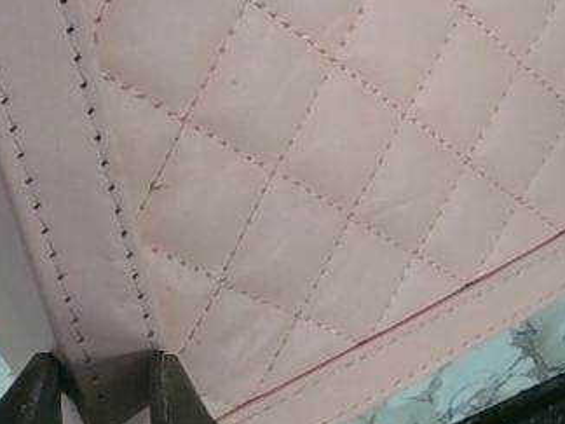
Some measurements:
For the spot at pixel (340,381) and the spot at pixel (56,348), how much farther from the camera is the first (m)?
0.049 metres
What's the distance from my viewpoint to the spot at pixel (388,198) (m)?
0.166 metres
Which of these is closer to the viewer: the spot at pixel (232,75) or the spot at pixel (428,35)?
The spot at pixel (232,75)
Where along the depth axis is the spot at pixel (438,161), counting from the camera (m)?
0.172 metres
What's the length of the vector from the spot at pixel (428,35) to the spot at pixel (56,348) (m)?
0.093 metres
